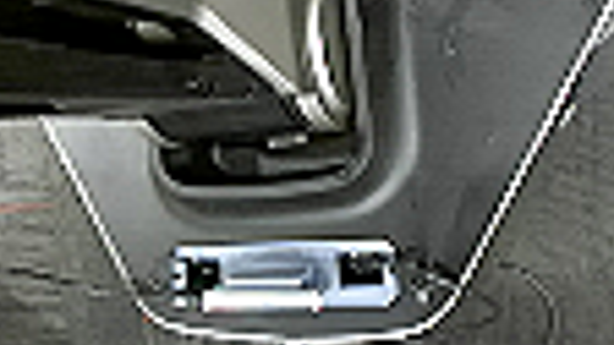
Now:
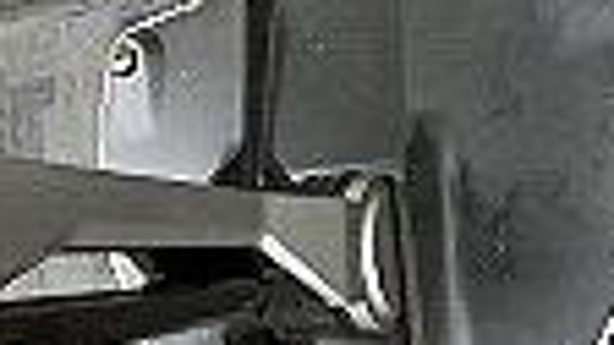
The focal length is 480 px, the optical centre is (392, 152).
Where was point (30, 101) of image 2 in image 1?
out of view
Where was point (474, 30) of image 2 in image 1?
out of view
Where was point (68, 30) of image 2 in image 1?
out of view
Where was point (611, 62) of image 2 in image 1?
out of view
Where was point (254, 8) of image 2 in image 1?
out of view
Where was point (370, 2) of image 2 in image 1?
out of view
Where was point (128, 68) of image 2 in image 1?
out of view
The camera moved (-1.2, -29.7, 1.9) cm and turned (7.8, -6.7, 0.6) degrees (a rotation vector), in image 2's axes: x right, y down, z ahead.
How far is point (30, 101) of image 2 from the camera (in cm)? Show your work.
Match in image 1: out of view, so can't triangulate
Depth ≈ 110.7 cm
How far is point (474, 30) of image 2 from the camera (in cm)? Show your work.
Match in image 1: out of view, so can't triangulate
Depth ≈ 42.9 cm
